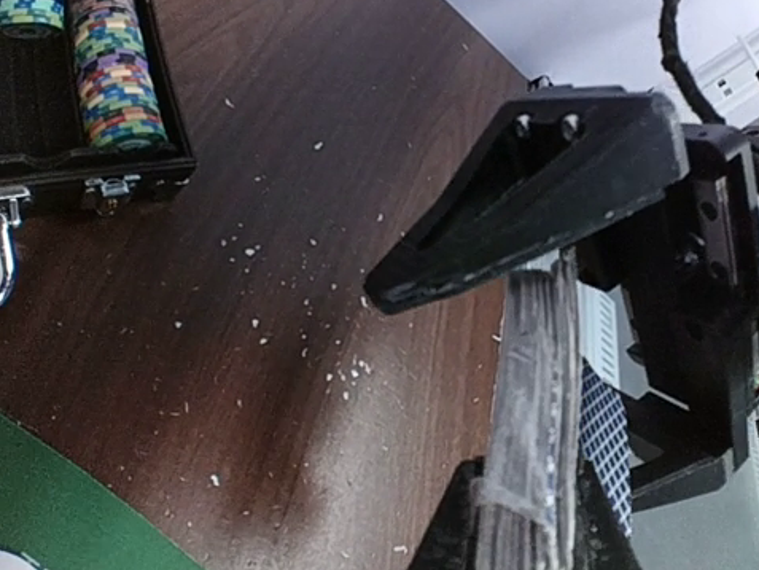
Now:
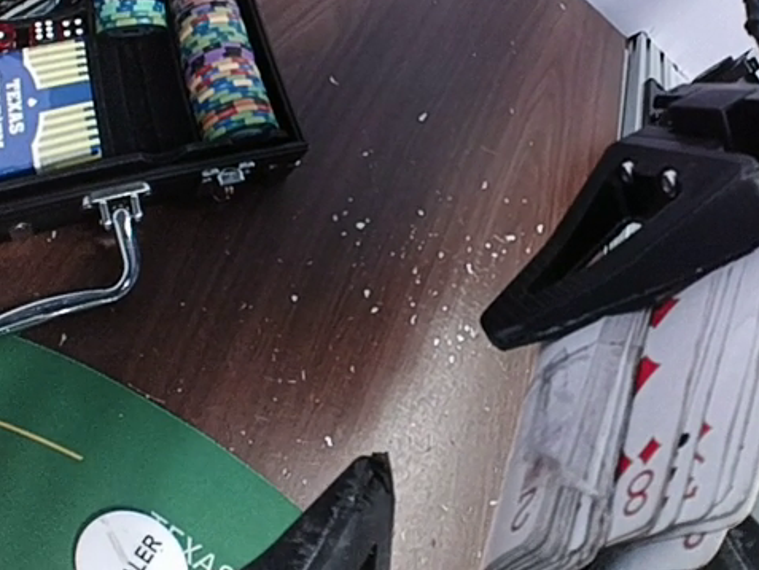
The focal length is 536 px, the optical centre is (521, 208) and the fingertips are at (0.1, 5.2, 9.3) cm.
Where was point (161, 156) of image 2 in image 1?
[44, 161]
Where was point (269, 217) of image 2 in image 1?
[155, 237]
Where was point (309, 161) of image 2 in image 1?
[199, 182]
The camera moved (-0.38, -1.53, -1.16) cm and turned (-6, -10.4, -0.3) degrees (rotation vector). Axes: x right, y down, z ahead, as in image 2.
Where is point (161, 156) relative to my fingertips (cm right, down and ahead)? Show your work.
In image 1: (44, 161)
Lens distortion: large, but it mostly cancels out here
Without the rotation = (44, 161) rotated by (6, 10.4, 0.3) degrees = (191, 111)
Disparity in y = 111 − 156 = -45 px
Pixels from centre = 111 − 208 = -97 px
Depth = (focal length × move down − pixels from centre × move ahead) / disparity = (536 × (-1.53) − (-97) × (-1.16)) / (-45) = (-820.08 − 112.52) / (-45) = -932.6 / (-45) = 20.7 cm
Right of the camera ≈ -16.5 cm
Down from the camera ≈ -2.4 cm
Offset = (right, down, depth) − fingertips = (-16.5, -2.4, 20.7) − (0.1, 5.2, 9.3) = (-16.6, -7.6, 11.4) cm
Between the fingers? no
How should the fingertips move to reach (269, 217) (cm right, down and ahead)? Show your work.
In image 1: (155, 237)
Lens distortion: too large to triangulate
Depth ≈ 25.8 cm
Right of the camera ≈ -13.1 cm
Down from the camera ≈ 0.5 cm
Offset = (right, down, depth) − fingertips = (-13.1, 0.5, 25.8) − (0.1, 5.2, 9.3) = (-13.2, -4.7, 16.5) cm
Between the fingers? no
